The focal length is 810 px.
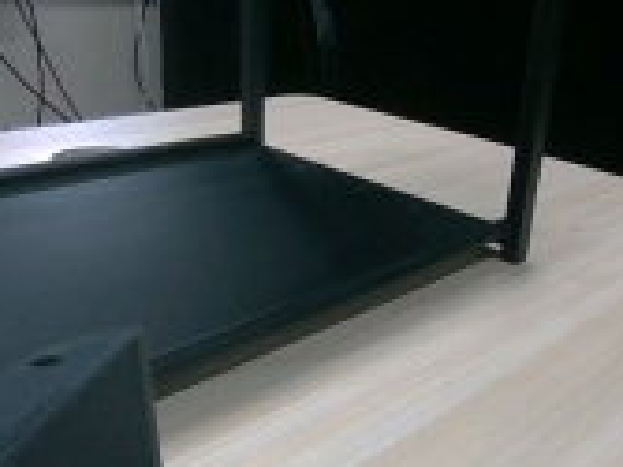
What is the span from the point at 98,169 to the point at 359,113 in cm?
26.6

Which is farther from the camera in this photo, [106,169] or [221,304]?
[106,169]

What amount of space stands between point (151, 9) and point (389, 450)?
172.4cm

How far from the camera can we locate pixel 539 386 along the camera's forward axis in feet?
0.861

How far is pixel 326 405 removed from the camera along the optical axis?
0.252m

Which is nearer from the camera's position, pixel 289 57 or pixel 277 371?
pixel 277 371

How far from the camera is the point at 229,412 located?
0.816 feet

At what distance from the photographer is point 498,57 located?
1255 mm

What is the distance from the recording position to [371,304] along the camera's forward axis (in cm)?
32.0

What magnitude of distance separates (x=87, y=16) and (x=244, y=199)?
4.810ft

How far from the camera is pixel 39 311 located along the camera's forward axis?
0.302m

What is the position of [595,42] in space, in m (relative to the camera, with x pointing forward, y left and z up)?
(1.133, -0.406, 0.276)

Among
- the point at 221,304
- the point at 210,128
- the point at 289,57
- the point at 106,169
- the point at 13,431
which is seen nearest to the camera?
the point at 13,431

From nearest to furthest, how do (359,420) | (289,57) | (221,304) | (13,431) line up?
(13,431) → (359,420) → (221,304) → (289,57)

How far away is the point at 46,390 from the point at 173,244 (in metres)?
0.280

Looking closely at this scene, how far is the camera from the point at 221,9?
1475mm

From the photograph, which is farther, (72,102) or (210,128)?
(72,102)

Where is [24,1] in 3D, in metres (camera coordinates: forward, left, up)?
(1.680, 0.518, 0.426)

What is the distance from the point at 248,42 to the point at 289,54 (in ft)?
3.446

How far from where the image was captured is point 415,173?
19.81 inches

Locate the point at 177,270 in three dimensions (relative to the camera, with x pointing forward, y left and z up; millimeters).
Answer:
(333, 50, -15)

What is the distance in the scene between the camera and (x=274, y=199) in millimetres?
415

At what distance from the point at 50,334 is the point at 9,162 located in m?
0.248
